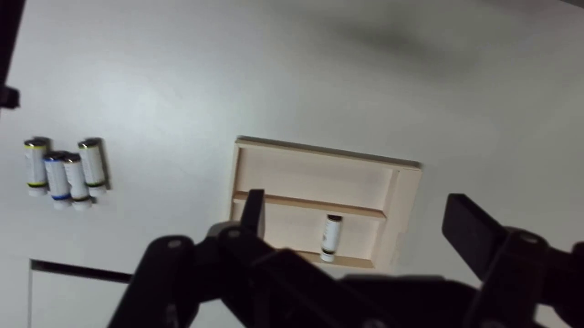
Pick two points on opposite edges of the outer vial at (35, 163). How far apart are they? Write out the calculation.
Actual span ≈ 8.2 cm
Endpoints: (35, 139), (36, 196)
Apparent span = sqrt((36 - 35)^2 + (196 - 139)^2) = 57 px
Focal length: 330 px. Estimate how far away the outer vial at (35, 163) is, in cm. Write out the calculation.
Depth = focal length * actual span / apparent span = 330 * 8.2 / 57 = 47.5 cm
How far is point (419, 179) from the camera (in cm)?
52.5
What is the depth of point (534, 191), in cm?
56.4
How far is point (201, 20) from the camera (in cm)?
44.0
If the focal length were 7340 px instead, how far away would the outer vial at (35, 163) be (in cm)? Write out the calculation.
Depth = focal length * actual span / apparent span = 7340 * 8.2 / 57 = 1055.9 cm
